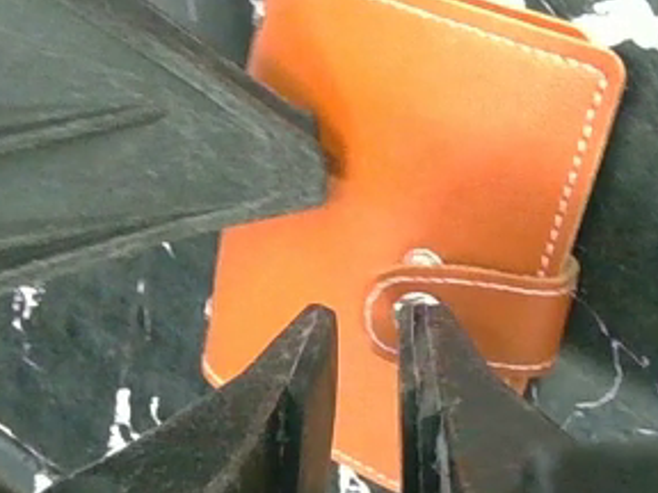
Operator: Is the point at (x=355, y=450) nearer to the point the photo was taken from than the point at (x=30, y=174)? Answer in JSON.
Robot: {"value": false}
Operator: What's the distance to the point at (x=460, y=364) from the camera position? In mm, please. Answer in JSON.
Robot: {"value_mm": 111}
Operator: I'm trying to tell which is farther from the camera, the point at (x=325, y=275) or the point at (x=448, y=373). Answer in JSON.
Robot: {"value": "point at (x=325, y=275)"}
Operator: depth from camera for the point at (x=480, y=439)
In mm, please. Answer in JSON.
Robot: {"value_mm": 86}
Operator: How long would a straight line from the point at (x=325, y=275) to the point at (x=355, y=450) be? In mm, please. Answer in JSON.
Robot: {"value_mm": 40}
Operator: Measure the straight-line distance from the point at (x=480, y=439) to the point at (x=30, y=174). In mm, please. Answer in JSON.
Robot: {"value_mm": 101}
